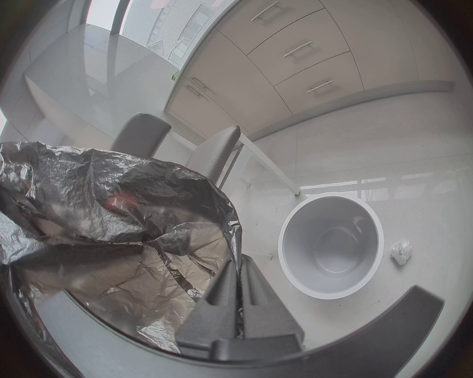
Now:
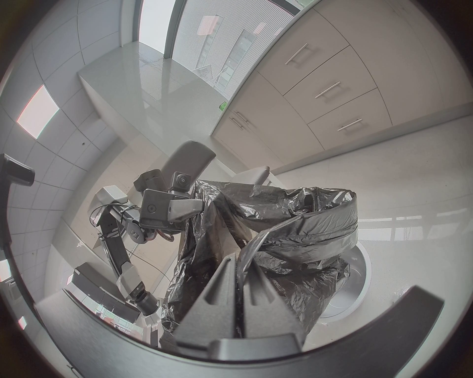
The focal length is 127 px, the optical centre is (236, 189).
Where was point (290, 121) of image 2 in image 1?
[254, 83]
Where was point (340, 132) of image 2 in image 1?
[309, 94]
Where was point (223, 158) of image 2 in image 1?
[181, 131]
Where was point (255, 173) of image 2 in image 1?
[223, 135]
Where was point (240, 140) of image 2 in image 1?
[198, 112]
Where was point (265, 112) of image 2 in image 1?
[226, 75]
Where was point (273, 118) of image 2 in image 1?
[236, 81]
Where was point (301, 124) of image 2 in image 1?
[267, 87]
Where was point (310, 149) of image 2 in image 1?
[277, 115]
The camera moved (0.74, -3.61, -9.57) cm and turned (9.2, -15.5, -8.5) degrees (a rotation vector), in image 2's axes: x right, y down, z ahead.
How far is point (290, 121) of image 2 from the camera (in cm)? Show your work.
In image 1: (254, 83)
Lens distortion: too large to triangulate
Depth by eye: about 70.8 cm
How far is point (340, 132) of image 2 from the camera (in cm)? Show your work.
In image 1: (309, 94)
Lens distortion: too large to triangulate
Depth by eye: about 56.9 cm
